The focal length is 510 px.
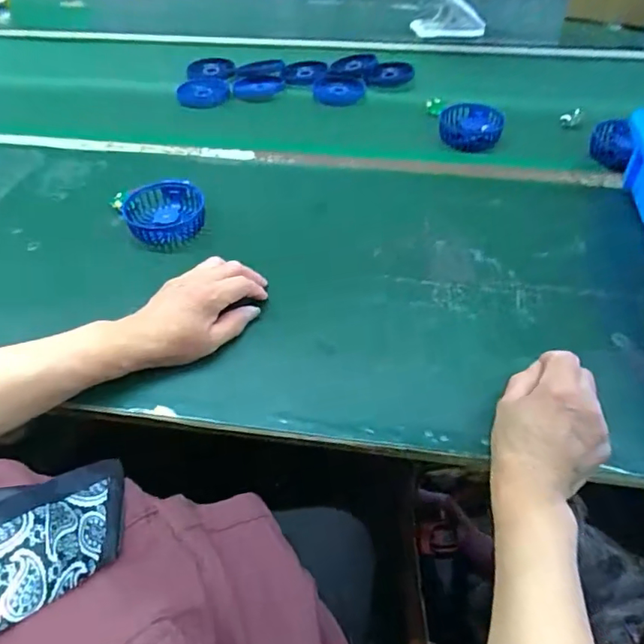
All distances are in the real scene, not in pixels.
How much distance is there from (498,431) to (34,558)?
306mm

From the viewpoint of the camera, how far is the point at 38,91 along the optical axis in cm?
87.5

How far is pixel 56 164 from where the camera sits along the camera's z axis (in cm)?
67.5

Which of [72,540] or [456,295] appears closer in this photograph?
[72,540]

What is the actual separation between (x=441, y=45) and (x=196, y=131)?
488 mm

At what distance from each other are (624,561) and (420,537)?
11.57 inches

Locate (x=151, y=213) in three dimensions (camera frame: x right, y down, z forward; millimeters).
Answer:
(-201, -128, 601)

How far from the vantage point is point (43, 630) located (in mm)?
184

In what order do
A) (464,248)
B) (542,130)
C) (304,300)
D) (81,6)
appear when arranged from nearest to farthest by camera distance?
(304,300) < (464,248) < (542,130) < (81,6)

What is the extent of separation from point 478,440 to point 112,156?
588 mm

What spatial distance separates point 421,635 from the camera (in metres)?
0.765

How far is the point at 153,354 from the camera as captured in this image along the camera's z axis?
1.425 feet

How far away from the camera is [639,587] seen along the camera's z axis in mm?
719

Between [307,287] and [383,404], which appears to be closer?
[383,404]

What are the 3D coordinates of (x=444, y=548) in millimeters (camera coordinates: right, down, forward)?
(202, 372, 841)

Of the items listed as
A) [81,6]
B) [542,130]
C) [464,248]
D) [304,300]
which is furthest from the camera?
[81,6]

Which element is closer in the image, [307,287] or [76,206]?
[307,287]

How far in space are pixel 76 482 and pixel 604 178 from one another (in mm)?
679

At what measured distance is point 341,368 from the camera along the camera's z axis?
0.454 meters

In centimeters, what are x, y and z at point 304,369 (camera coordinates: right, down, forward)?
(-1.6, 4.2, 45.4)

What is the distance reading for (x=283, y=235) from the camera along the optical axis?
1.916 ft

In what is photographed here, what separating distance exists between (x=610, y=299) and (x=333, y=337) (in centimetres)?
28.6

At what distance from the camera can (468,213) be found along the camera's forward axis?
612 millimetres
